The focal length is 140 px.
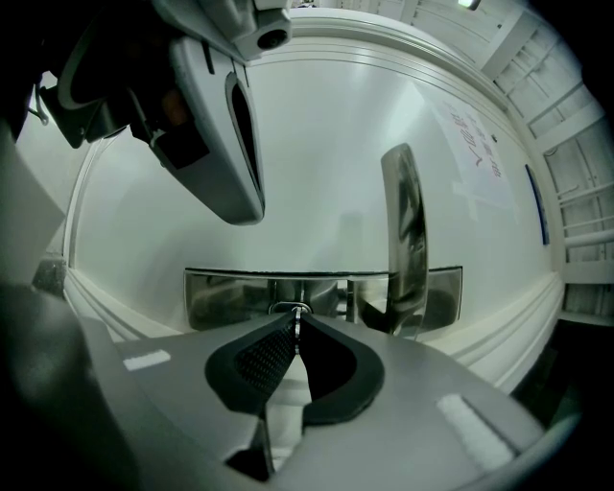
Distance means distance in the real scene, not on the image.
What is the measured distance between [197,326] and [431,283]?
0.255 meters

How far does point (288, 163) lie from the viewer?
0.482 ft

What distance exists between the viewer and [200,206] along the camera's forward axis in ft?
0.478

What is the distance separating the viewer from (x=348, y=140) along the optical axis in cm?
14.8

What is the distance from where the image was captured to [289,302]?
116mm

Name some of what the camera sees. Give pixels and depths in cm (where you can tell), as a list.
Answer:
- round lock cylinder [291, 310]
- handle [409, 240]: 6.8 cm
- thin key [296, 332]

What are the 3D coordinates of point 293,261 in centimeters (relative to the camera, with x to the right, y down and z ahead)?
(-1.1, 1.7, 13.4)

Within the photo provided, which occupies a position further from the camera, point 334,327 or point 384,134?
point 384,134

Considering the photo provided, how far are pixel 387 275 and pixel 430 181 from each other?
0.133 m

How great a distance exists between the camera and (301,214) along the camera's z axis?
0.139m

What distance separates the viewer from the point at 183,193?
0.491 feet

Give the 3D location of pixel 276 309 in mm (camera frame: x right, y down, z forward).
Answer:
(-24, 56, 116)

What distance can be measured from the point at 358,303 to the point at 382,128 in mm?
215

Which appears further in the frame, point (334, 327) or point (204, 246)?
point (204, 246)

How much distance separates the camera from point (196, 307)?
0.423 feet

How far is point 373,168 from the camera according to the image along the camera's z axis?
0.142m

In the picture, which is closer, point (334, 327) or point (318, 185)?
point (334, 327)

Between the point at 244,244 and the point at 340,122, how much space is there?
0.190m
